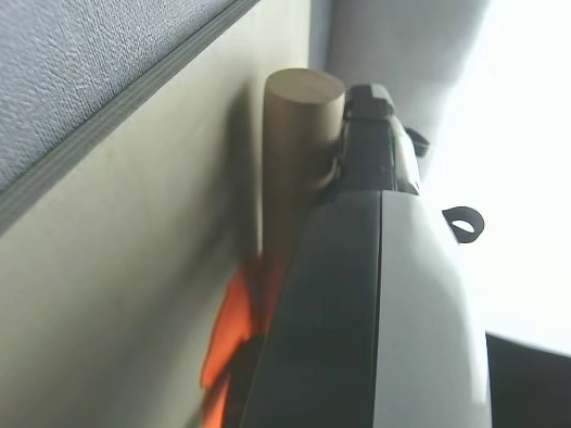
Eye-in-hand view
Depth-wise, of the spot at pixel 81,398 and the spot at pixel 404,46, the nearer is the spot at pixel 81,398.
From the viewpoint of this photo, the spot at pixel 136,386 is 9.1 cm away.
The distance from the camera to the spot at pixel 512,127 minus the distance to the spot at pixel 124,230 comes out to 19.8 cm.
Relative to the camera, the spot at pixel 232,102 sits at a depth of 10.9 cm.
The distance from the camera to the spot at pixel 212,192 is 10.9 cm.
The distance separating the spot at pixel 81,398 and the spot at pixel 124,230 is roughly 3.5 cm.
